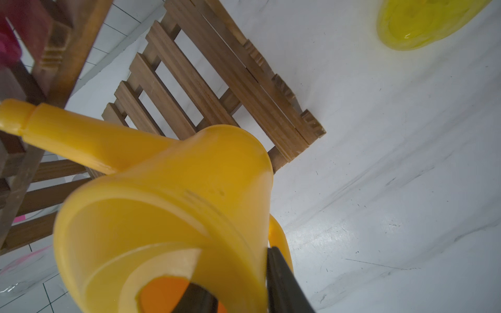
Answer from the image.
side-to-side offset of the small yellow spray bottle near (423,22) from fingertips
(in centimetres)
right by 23.5
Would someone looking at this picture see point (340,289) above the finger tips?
no
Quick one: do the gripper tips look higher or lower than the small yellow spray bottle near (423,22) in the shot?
lower
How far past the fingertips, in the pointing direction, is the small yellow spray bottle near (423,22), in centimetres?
22.0
